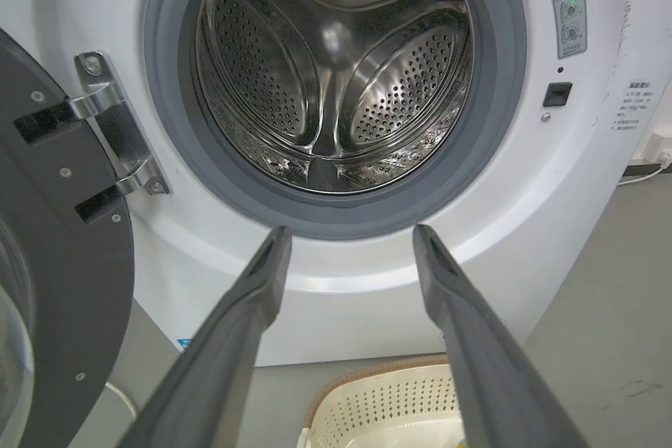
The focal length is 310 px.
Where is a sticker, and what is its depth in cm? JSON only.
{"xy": [638, 94], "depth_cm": 27.0}
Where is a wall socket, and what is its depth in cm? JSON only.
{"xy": [666, 139], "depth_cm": 88.3}
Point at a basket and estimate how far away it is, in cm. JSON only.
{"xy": [385, 408], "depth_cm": 47.7}
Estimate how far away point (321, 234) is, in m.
0.387
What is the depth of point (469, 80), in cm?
31.0
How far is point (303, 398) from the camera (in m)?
0.542
